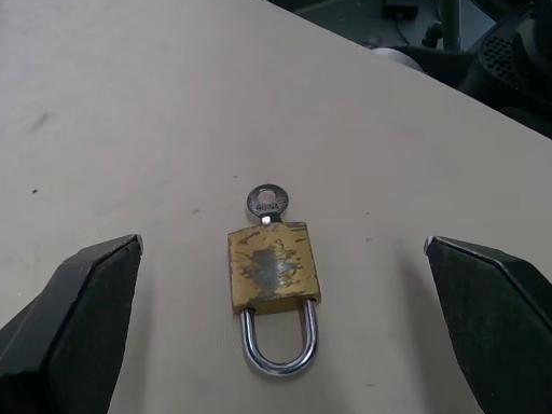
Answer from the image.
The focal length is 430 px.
<question>Nearer to camera: point (376, 403), or point (141, 203)?</question>
<answer>point (376, 403)</answer>
<question>For this image, determine the depth of the key at (267, 199). Give it in centimeters. A rough figure will do. Digits only.</question>
<answer>13</answer>
<question>Please report the distance between the lens and point (125, 189). Give it in centimeters. A rough figure will do. Digits only.</question>
<answer>14</answer>
<question>how far the key at (267, 199) from point (125, 189)
Give it in centimeters. A rough figure will do. Digits only.</question>
<answer>5</answer>
<question>How much distance separates the camera from point (57, 139) in centimeters? A rough figure will do. Digits only.</question>
<answer>16</answer>
